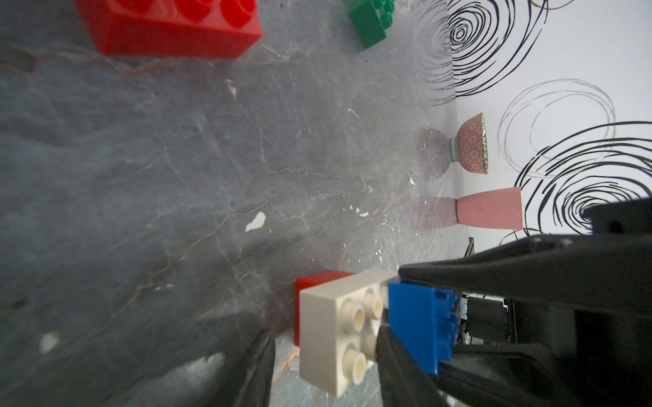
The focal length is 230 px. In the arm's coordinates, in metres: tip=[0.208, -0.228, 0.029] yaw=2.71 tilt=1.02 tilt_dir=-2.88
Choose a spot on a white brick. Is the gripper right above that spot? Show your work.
White brick: at (328, 327)
Going straight down, the gripper lands at: (323, 334)
Error right in the image ≈ -0.010 m (measured parallel to the ground, though from here the point appears right of the landing spot)
Error up in the image ≈ 0.007 m
Image right, in the arm's axes = (cos(yaw), sin(yaw)) = (cos(2.71), sin(2.71)) = (-0.908, 0.418)
Image up, in the arm's axes = (-sin(yaw), cos(yaw)) = (-0.418, -0.908)
Move = error right * image right + error up * image up = -0.010 * (-0.908, 0.418) + 0.007 * (-0.418, -0.908) = (0.006, -0.011) m
New position = tip + move = (0.208, -0.228) + (0.006, -0.011) = (0.214, -0.239) m
Distance to move = sqrt(0.006^2 + (-0.011)^2) = 0.013 m
Lined up (within 0.02 m)? 0.013 < 0.02, so yes
